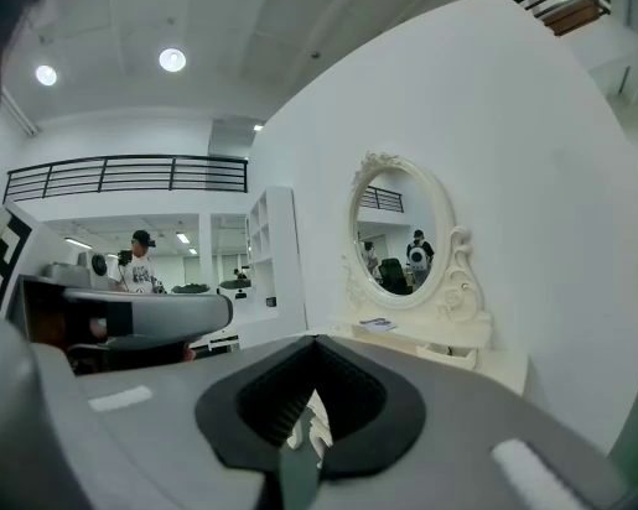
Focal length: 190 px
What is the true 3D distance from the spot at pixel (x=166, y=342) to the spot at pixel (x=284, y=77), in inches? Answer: 237.3in
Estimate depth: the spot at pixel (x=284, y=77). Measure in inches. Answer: 144.5in
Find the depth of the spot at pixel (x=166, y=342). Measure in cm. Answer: 8.3cm
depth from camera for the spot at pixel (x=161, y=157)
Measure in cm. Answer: 285.6cm
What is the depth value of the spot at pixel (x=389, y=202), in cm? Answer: 80.1cm
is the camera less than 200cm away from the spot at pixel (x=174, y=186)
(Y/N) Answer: N
